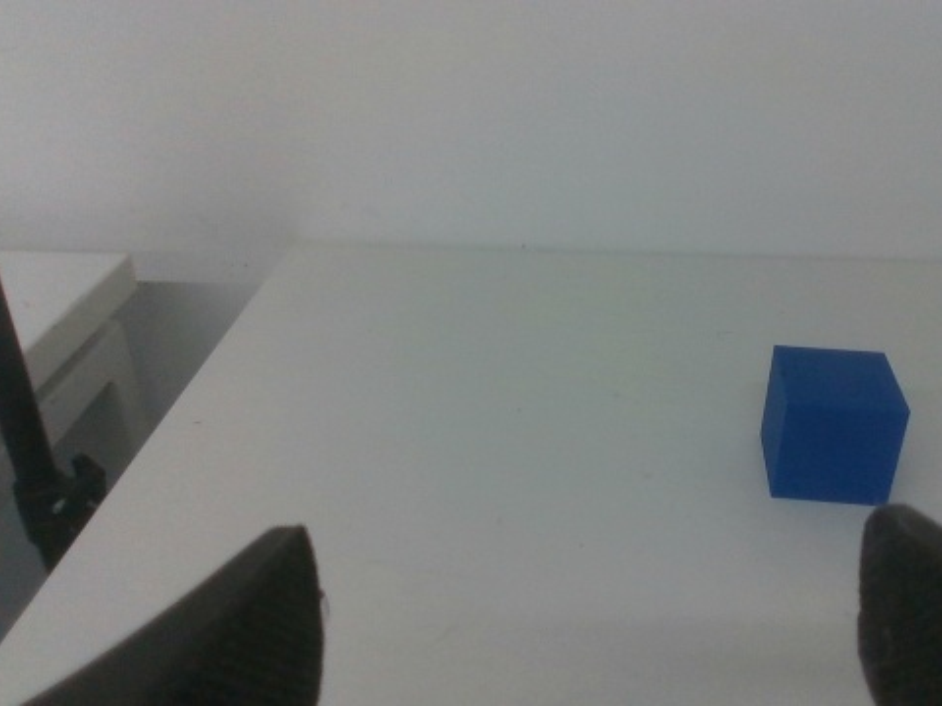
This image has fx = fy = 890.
If this photo were rotated a full 360 degrees, would the dark stand pole at <55, 499> end up to the left or right of the blue cube at <837, 410>?
a) left b) right

a

Sharing only one half of the picture, right or left, which half would mostly leave out the dark stand pole at <55, 499>?
a) right b) left

a

